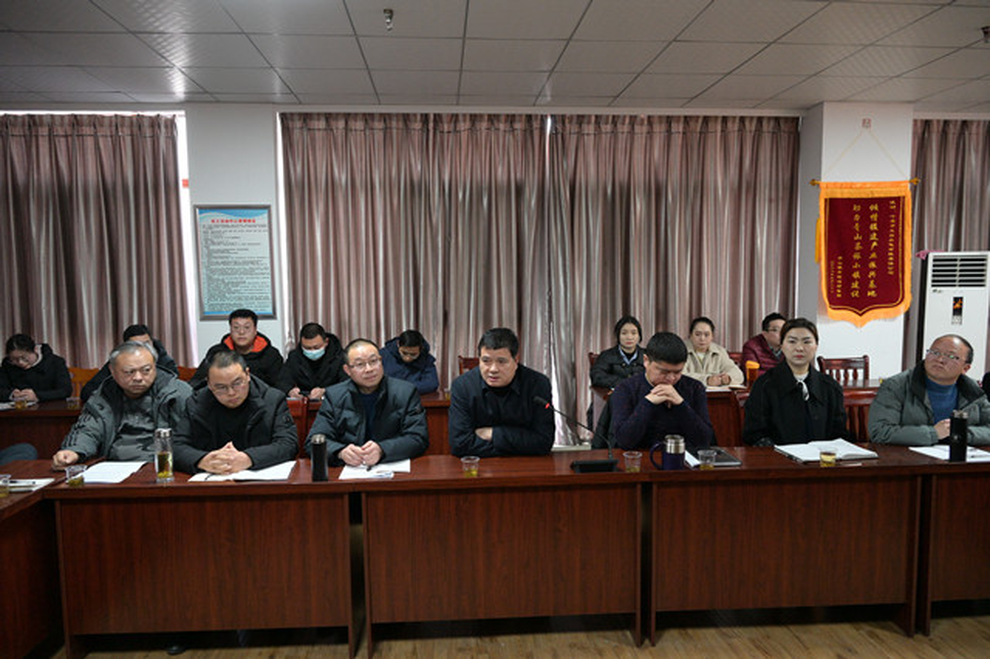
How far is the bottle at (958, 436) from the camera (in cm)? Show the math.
Endpoints: (959, 410), (957, 462)
True size ≈ 22.0 cm
Apparent size = √((959 - 957)² + (462 - 410)²) = 52 px
Focal length ≈ 660 px
Depth = focal length × true size / apparent size = 660 × 22.0 / 52 = 279.2 cm
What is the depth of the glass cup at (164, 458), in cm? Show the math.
Endpoints: (162, 428), (164, 483)
True size ≈ 22.4 cm
Apparent size = √((164 - 162)² + (483 - 428)²) = 55 px
Depth = focal length × true size / apparent size = 660 × 22.4 / 55 = 268.8 cm
